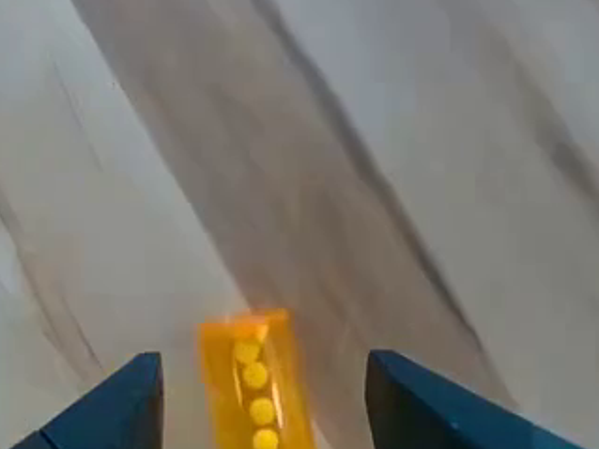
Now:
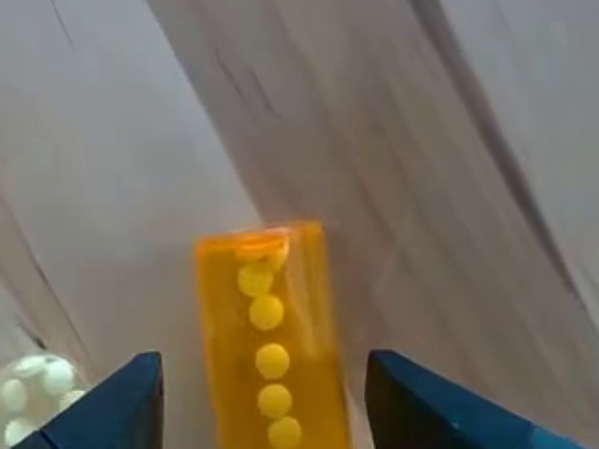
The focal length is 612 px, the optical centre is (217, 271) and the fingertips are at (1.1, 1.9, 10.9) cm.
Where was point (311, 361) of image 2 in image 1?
[290, 411]
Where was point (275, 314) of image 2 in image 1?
[262, 376]
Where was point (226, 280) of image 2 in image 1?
[224, 352]
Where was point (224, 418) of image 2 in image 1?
out of view
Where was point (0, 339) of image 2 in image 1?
[62, 399]
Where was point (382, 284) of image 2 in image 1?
[340, 349]
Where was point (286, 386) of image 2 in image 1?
[273, 430]
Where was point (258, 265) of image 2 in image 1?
[248, 340]
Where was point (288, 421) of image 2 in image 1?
out of view
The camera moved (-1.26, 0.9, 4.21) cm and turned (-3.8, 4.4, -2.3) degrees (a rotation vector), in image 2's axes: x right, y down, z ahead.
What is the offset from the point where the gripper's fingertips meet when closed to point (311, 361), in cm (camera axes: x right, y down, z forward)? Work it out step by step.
Match in image 1: (290, 411)
Lens distortion: small
Corrected for the turn = (290, 411) rotated by (3.8, -4.4, 2.3) degrees = (237, 370)
Shift in x = 237 - 311 = -74 px
Pixels from centre = 237 - 217 = 20 px
Depth = (focal length * move right - pixels from centre * move ahead) / shift = (612 * (-1.26) - 20 * 4.21) / (-74) = (-771.12 - 84.2) / (-74) = -855.32 / (-74) = 11.6 cm
Right of the camera = (x - centre x) * depth / focal length = (311 - 217) * 11.6 / 612 = 1.8 cm
Down from the camera = (y - centre y) * depth / focal length = (361 - 271) * 11.6 / 612 = 1.7 cm
Offset = (right, down, depth) - fingertips = (1.8, 1.7, 11.6) - (1.1, 1.9, 10.9) = (0.7, -0.2, 0.7) cm
Between the fingers? maybe
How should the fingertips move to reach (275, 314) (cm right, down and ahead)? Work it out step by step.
Match in image 1: (262, 376)
Lens distortion: small
Corrected for the turn = (262, 376) rotated by (3.8, -4.4, 2.3) degrees = (211, 335)
Shift in x = 211 - 275 = -64 px
Pixels from centre = 211 - 217 = -6 px
Depth = (focal length * move right - pixels from centre * move ahead) / shift = (612 * (-1.26) - (-6) * 4.21) / (-64) = (-771.12 - (-25.26)) / (-64) = -745.86 / (-64) = 11.7 cm
Right of the camera = (x - centre x) * depth / focal length = (275 - 217) * 11.7 / 612 = 1.1 cm
Down from the camera = (y - centre y) * depth / focal length = (314 - 271) * 11.7 / 612 = 0.8 cm
Offset = (right, down, depth) - fingertips = (1.1, 0.8, 11.7) - (1.1, 1.9, 10.9) = (0.0, -1.1, 0.8) cm
Between the fingers? maybe
